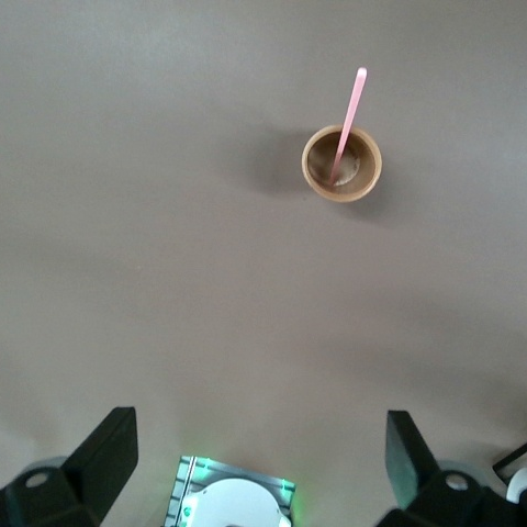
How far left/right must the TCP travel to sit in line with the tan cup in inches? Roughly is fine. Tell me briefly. Probably 4 in right.
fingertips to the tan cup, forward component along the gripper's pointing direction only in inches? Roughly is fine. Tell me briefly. Approx. 13 in.
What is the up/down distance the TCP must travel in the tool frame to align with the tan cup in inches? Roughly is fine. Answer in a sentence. That's 5 in up, gripper frame.
